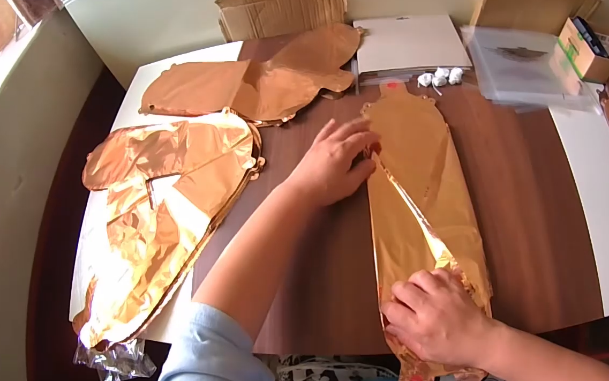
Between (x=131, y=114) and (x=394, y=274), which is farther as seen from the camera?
(x=131, y=114)

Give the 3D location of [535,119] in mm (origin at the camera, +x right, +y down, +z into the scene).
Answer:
(361, -120, 420)

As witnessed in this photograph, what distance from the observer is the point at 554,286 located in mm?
315

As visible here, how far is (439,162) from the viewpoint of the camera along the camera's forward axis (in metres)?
0.42

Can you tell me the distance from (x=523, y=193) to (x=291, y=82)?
1.317ft

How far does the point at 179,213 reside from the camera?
1.526 feet

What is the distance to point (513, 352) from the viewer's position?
250mm

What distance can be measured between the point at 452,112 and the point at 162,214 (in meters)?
0.47

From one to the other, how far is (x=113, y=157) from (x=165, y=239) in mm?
244

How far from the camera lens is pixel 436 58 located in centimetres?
50.1

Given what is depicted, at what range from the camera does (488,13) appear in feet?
1.68

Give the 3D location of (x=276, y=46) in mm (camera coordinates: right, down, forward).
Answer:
(-66, -285, 612)

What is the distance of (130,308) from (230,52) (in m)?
0.50

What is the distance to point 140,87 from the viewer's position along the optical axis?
0.65 m

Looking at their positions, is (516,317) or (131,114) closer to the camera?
(516,317)

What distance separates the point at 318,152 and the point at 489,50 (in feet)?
1.30

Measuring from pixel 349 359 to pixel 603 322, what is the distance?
53.6 centimetres

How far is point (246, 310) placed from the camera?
0.29 m

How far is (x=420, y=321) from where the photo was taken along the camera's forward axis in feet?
0.96

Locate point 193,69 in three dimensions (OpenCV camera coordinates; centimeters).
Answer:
(-24.1, -24.7, 62.8)
